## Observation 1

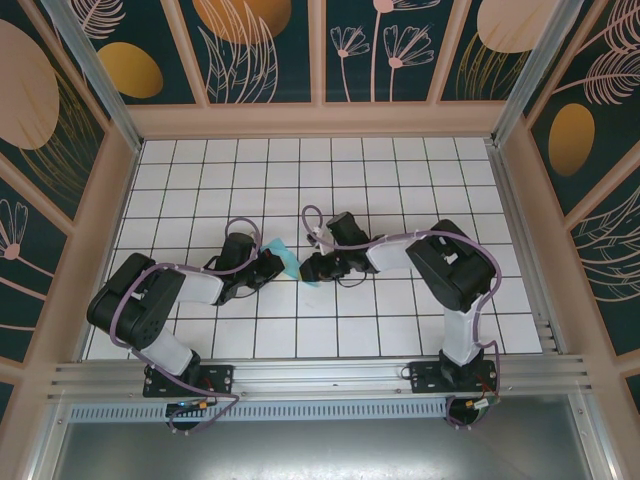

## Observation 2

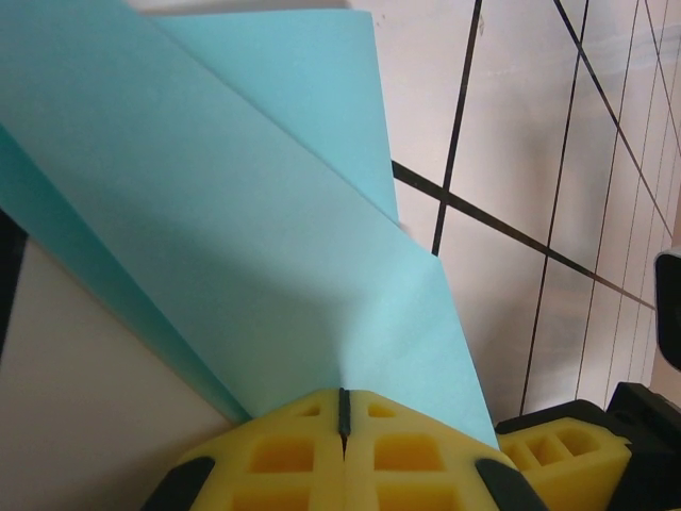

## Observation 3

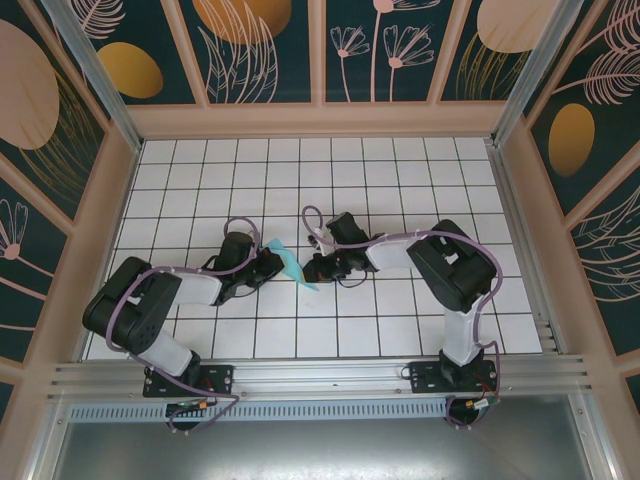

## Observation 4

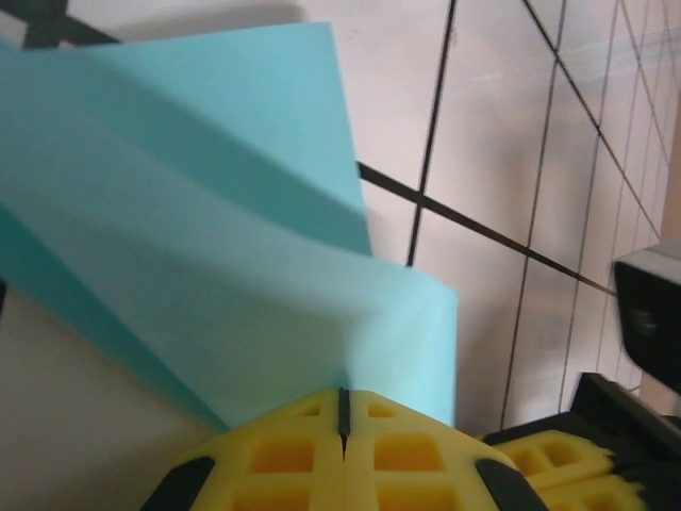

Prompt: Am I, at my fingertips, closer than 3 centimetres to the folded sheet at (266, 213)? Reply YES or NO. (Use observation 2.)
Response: NO

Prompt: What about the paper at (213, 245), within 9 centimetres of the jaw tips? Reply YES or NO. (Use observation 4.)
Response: YES

